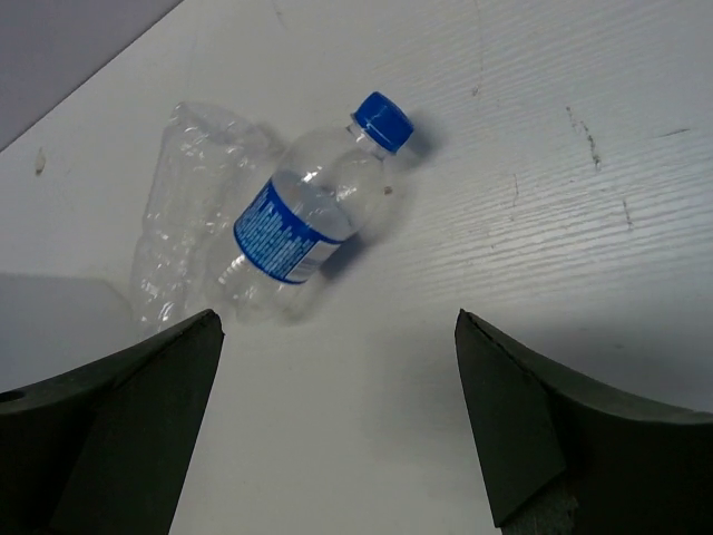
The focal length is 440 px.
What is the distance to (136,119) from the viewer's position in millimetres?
406

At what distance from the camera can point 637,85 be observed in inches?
7.77

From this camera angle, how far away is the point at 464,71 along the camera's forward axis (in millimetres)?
240

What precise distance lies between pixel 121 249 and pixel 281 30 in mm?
254

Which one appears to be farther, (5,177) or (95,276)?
(5,177)

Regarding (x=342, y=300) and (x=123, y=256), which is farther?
(x=123, y=256)

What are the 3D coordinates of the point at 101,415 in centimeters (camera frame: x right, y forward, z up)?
(-4.7, 8.0, -2.6)

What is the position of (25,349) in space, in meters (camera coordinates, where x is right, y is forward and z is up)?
(-0.246, 0.320, -0.056)

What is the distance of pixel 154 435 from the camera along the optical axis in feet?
0.332

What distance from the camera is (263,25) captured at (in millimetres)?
320

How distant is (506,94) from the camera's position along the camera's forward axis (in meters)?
0.228

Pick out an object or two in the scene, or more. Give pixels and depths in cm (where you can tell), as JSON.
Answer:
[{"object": "crumpled clear bottle", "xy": [184, 213]}, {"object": "blue-capped bottle", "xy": [302, 223], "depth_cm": 23.4}]

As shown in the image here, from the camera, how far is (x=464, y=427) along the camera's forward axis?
241mm

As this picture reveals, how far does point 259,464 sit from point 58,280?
0.820ft

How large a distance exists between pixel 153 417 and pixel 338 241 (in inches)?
6.37

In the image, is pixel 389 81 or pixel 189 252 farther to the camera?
pixel 189 252

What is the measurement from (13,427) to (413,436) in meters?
0.226

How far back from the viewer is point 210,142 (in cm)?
27.5
